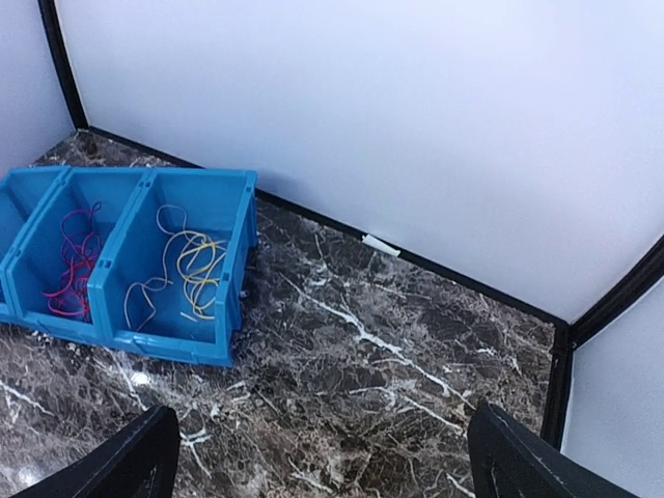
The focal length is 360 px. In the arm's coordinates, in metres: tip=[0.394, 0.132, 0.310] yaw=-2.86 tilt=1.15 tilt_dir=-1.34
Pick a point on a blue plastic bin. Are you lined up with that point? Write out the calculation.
Blue plastic bin: at (218, 199)
Going straight down, the gripper lands at: (294, 480)
Gap right in the picture ≈ -0.124 m
Gap up in the picture ≈ 0.347 m
Picture right, in the arm's axes = (cos(yaw), sin(yaw)) = (cos(-2.86), sin(-2.86)) = (-0.961, -0.278)
Picture up, in the arm's axes = (-sin(yaw), cos(yaw)) = (0.278, -0.961)
Move = gap right × picture right + gap up × picture up = -0.124 × (-0.961, -0.278) + 0.347 × (0.278, -0.961) = (0.216, -0.299) m
Goal = tip + move = (0.394, 0.132) + (0.216, -0.299) = (0.610, -0.167) m
Distance to move = √(0.216² + (-0.299)²) = 0.369 m
Lined up (within 0.02 m)? 0.369 ≥ 0.02, so no
